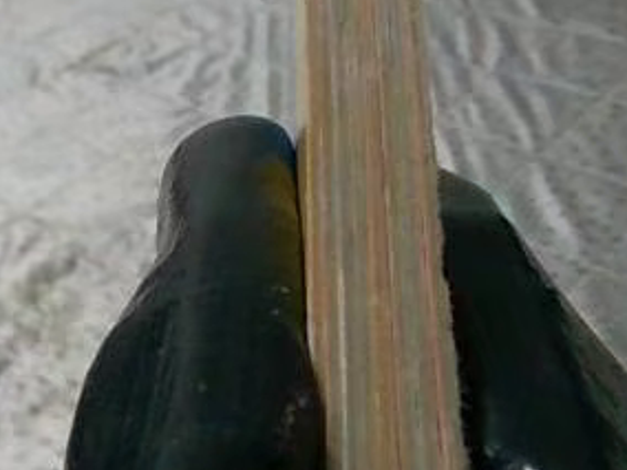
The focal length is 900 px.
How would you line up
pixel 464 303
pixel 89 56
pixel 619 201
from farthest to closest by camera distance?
1. pixel 89 56
2. pixel 619 201
3. pixel 464 303

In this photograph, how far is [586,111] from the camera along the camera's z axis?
730mm

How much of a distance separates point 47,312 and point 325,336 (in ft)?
1.965

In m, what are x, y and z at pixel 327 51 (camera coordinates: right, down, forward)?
(0.001, -0.016, 0.076)

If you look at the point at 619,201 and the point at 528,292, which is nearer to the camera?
the point at 528,292

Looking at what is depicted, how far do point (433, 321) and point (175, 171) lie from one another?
0.122 ft

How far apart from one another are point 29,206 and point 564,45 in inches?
19.27

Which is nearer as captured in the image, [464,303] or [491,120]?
[464,303]

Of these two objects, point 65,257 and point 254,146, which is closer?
point 254,146

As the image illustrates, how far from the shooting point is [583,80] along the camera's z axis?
0.763 meters

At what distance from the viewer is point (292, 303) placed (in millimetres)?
69

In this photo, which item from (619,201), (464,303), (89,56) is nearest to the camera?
(464,303)

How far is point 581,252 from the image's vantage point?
0.610 meters

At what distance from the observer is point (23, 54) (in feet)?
3.110

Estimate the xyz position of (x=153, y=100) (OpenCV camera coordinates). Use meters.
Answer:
(-0.151, -0.126, 0.830)

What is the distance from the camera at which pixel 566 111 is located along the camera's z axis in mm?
733

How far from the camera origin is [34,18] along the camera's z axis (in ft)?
3.311

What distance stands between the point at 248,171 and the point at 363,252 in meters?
0.019

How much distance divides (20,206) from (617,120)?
0.486m

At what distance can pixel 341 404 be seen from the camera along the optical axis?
0.065m

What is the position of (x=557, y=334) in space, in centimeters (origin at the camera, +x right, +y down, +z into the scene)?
(1.8, 0.7, 7.1)

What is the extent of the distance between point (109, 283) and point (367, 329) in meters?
0.600

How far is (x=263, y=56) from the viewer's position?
867mm
